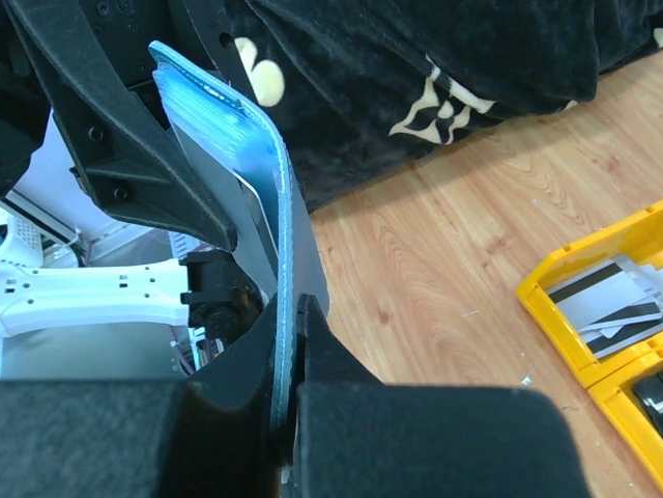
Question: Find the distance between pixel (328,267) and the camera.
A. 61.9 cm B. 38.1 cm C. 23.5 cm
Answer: A.

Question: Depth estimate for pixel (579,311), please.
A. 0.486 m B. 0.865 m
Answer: A.

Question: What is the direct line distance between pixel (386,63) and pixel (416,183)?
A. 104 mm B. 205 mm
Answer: B.

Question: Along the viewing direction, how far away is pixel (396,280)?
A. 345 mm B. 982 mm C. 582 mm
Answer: C.

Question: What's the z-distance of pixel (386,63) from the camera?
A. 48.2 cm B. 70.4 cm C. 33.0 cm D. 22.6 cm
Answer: A.

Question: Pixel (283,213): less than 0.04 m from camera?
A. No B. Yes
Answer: A.

